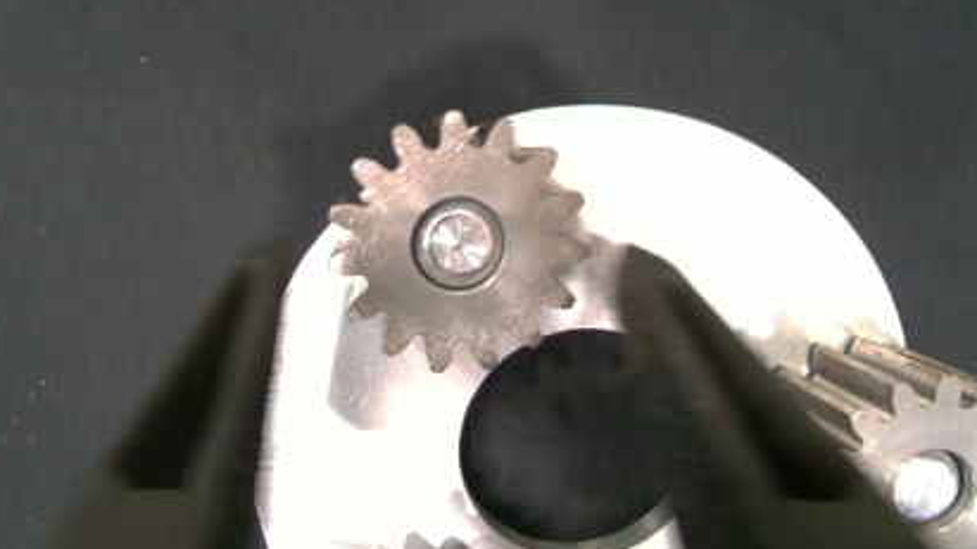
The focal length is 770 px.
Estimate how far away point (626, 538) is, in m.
0.17
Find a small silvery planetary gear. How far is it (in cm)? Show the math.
Position in the image: (459, 250)
Edge pixels: (447, 112), (471, 351)
Apparent size = sqrt((471 - 447)^2 + (351 - 112)^2) = 240 px
Real size ≈ 3.8 cm
Depth = focal length * real size / apparent size = 770 * 3.8 / 240 = 12.2 cm
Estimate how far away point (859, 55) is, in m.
0.15
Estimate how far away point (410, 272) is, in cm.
12.0
